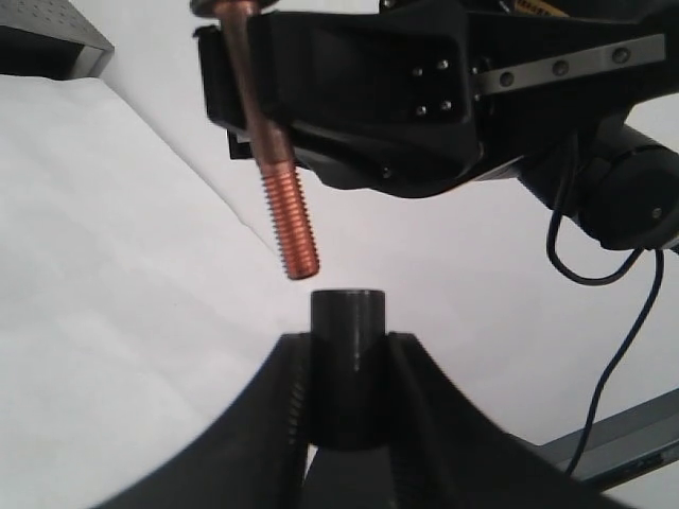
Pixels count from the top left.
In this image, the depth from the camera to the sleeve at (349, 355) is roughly 10.8 centimeters.
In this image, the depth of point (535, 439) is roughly 78.4 centimeters.
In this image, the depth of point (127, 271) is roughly 56.4 centimeters.
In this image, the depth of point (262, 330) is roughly 66.1 centimeters.
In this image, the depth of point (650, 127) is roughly 65.5 centimeters.
